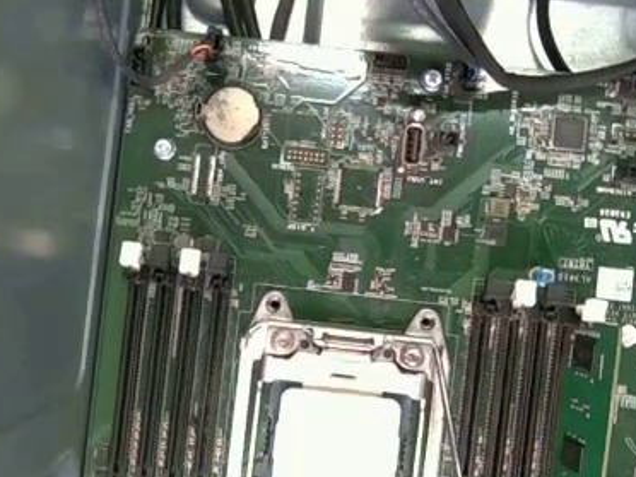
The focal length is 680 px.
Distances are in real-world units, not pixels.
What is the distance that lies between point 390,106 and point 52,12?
0.12 metres

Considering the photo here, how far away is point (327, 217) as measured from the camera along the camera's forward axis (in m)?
0.25

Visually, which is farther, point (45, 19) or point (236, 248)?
point (236, 248)

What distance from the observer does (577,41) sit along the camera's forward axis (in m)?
0.27

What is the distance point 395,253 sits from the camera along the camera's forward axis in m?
0.25

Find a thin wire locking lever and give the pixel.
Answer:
(452, 450)

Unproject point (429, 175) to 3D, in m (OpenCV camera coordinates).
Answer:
(0.041, -0.023, 0.250)

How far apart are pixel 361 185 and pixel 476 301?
0.06 metres

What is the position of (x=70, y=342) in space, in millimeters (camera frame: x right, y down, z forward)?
(-84, 35, 226)

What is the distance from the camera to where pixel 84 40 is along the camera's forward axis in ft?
0.69

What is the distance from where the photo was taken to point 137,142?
0.819ft

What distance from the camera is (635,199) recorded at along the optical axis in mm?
250

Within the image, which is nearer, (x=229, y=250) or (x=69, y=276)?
(x=69, y=276)

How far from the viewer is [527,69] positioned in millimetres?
263

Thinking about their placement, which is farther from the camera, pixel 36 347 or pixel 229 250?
pixel 229 250

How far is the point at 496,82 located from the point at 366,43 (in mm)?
52

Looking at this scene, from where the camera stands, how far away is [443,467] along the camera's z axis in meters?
0.24

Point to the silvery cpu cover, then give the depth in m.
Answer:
(341, 353), 0.240 m

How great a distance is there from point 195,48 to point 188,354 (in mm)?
106
